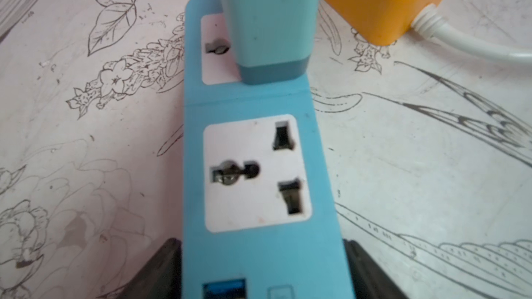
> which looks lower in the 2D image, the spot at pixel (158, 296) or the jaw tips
The spot at pixel (158, 296)
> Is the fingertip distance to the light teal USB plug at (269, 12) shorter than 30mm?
No
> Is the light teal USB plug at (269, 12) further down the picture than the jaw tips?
No
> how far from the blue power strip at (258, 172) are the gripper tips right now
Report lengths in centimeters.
3.9cm
